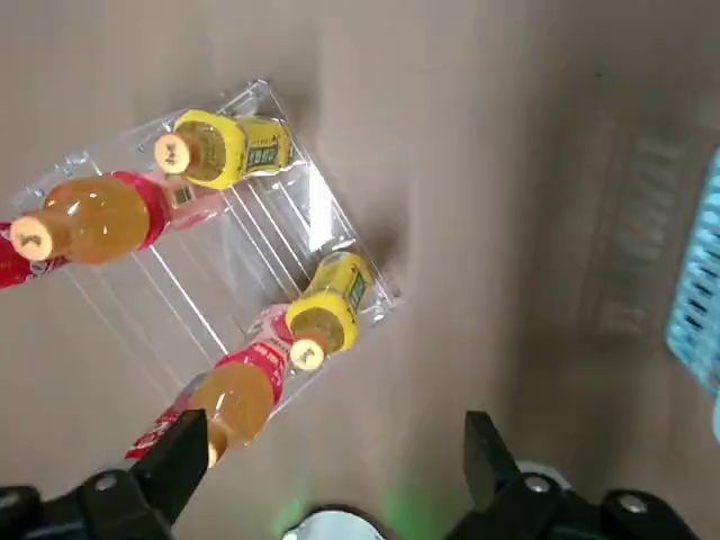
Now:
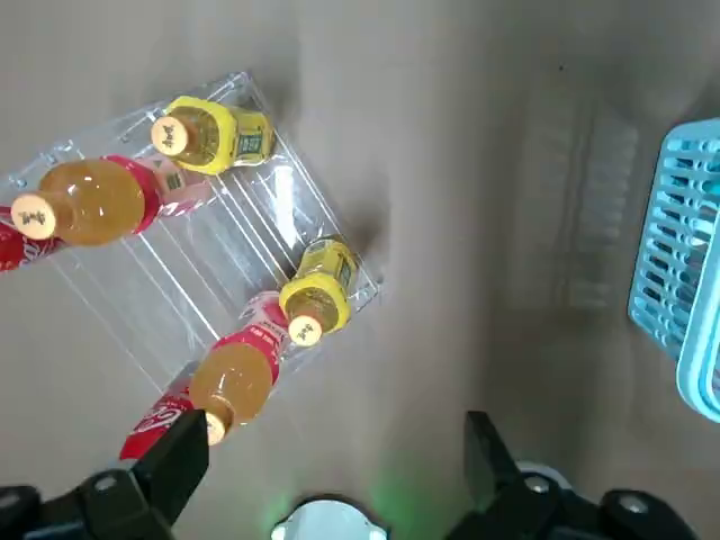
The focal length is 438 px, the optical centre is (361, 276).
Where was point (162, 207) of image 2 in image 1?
[169, 222]
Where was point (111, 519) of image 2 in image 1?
on the gripper
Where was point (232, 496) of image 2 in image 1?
[244, 499]
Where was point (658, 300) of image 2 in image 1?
[698, 330]
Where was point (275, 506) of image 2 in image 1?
[287, 513]
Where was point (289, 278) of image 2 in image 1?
[302, 291]
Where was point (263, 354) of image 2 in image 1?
[265, 375]
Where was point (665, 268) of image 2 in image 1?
[708, 296]
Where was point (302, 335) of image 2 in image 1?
[303, 359]
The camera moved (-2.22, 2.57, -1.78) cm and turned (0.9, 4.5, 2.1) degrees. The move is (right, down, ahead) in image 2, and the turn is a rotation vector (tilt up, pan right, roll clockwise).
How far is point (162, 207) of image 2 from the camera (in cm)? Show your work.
In image 1: (169, 222)
Lens distortion: small
With the camera's turn undone = (169, 222) rotated by (-0.9, -4.5, -2.1) degrees = (125, 235)
Parallax in x = 125 - 162 = -37 px
Pixels from centre = 125 - 361 = -236 px
Depth = (focal length * move right - pixels from centre * move ahead) / parallax = (438 * (-2.22) - (-236) * (-1.78)) / (-37) = (-972.36 - 420.08) / (-37) = -1392.44 / (-37) = 37.6 cm
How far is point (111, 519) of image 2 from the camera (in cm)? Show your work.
In image 1: it moves with the camera, so can't triangulate
Depth by eye ≈ 8.2 cm
